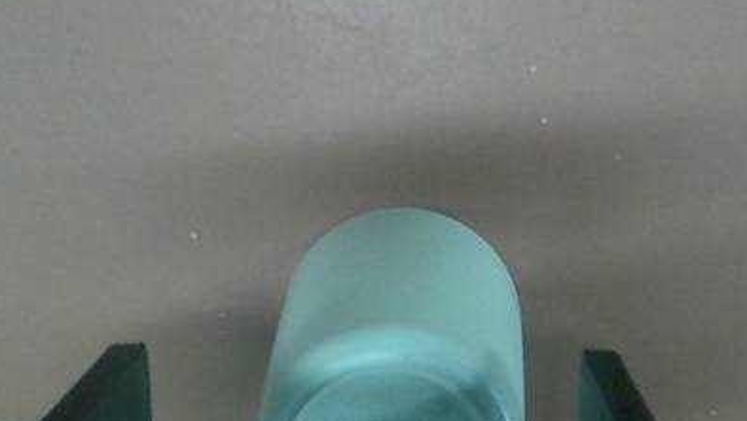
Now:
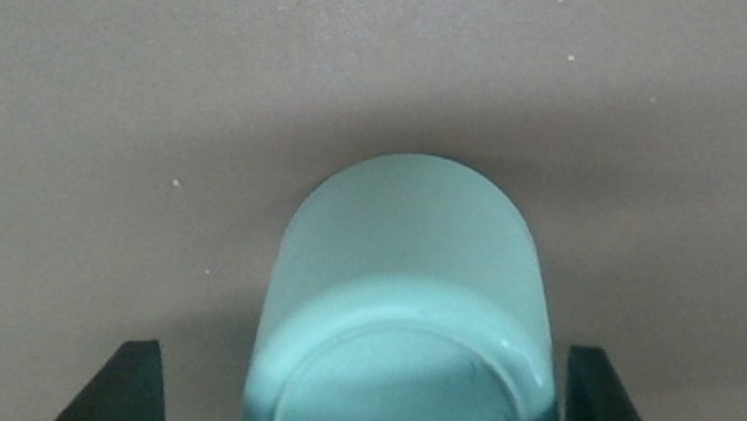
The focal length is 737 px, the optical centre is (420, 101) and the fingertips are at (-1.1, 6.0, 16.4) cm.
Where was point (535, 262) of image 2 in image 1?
[513, 302]
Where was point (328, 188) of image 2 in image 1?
[333, 238]
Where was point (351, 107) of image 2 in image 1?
[350, 164]
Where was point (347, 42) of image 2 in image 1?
[345, 108]
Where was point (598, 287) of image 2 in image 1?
[586, 298]
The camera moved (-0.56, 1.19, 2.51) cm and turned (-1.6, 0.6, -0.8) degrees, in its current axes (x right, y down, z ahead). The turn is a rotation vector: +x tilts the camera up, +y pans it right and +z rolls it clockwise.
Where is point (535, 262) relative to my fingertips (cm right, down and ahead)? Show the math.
Same point in image 1: (513, 302)
Lens distortion: small
Without the rotation = (513, 302) rotated by (1.6, -0.6, 0.8) degrees = (502, 281)
Disparity in x = 502 − 535 = -33 px
Pixels from centre = 502 − 420 = 82 px
Depth = (focal length × move right − pixels from centre × move ahead) / disparity = (737 × (-0.56) − 82 × 2.51) / (-33) = (-412.72 − 205.82) / (-33) = -618.54 / (-33) = 18.7 cm
Right of the camera = (x − centre x) × depth / focal length = (535 − 420) × 18.7 / 737 = 2.9 cm
Down from the camera = (y − centre y) × depth / focal length = (262 − 101) × 18.7 / 737 = 4.1 cm
Offset = (right, down, depth) − fingertips = (2.9, 4.1, 18.7) − (-1.1, 6.0, 16.4) = (4.0, -1.9, 2.3) cm
Would closing now pinch that exact spot? no
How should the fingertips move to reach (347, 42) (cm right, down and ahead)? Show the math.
Same point in image 1: (345, 108)
Lens distortion: small
Without the rotation = (345, 108) rotated by (1.6, -0.6, 0.8) degrees = (337, 86)
Disparity in y = 86 − 42 = 44 px
Pixels from centre = 86 − 101 = -15 px
Depth = (focal length × move down − pixels from centre × move ahead) / disparity = (737 × 1.19 − (-15) × 2.51) / 44 = (877.03 − (-37.65)) / 44 = 914.68 / 44 = 20.8 cm
Right of the camera = (x − centre x) × depth / focal length = (347 − 420) × 20.8 / 737 = -2.1 cm
Down from the camera = (y − centre y) × depth / focal length = (42 − 101) × 20.8 / 737 = -1.7 cm
Offset = (right, down, depth) − fingertips = (-2.1, -1.7, 20.8) − (-1.1, 6.0, 16.4) = (-1.0, -7.7, 4.4) cm
Would closing now pinch that exact spot? no
